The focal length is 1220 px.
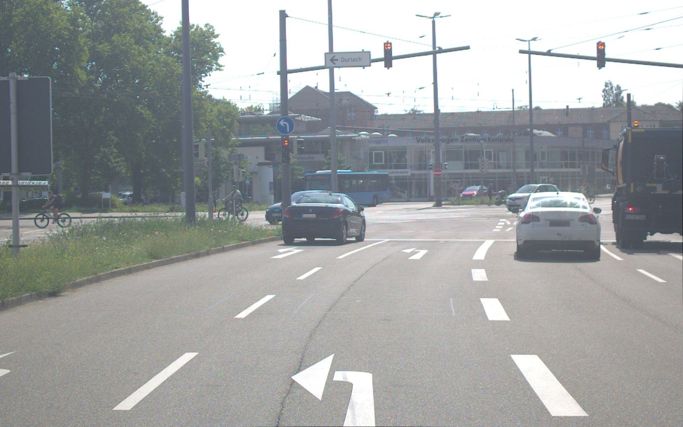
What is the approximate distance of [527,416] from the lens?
8.48 m

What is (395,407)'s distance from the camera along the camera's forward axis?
8.67 metres

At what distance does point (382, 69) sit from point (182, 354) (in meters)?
29.1

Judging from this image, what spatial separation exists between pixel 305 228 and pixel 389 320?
18.3 m

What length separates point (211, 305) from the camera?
52.0ft

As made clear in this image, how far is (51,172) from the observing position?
2007 cm

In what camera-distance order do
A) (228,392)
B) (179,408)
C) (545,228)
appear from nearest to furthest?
(179,408), (228,392), (545,228)

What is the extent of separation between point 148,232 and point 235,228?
359 cm

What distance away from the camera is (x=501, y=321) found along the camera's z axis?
14276 millimetres

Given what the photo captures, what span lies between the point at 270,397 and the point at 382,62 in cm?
3127

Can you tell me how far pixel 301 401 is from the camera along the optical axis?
8.83 m

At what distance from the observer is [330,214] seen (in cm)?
3210

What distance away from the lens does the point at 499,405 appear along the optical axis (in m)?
8.75

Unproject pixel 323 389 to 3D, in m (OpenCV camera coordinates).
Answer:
(-0.12, 1.38, 9.41)

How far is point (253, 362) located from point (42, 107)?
416 inches

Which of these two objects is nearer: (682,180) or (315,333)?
(315,333)

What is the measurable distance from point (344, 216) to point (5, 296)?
17869 millimetres

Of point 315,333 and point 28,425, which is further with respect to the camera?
point 315,333

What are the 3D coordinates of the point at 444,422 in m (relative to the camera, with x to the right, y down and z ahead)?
(0.70, 1.42, 8.15)

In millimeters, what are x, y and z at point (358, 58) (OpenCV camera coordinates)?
(620, -4839, 39536)

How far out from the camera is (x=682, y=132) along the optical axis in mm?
30444

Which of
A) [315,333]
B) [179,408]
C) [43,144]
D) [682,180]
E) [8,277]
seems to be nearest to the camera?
[179,408]

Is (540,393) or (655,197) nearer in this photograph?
(540,393)
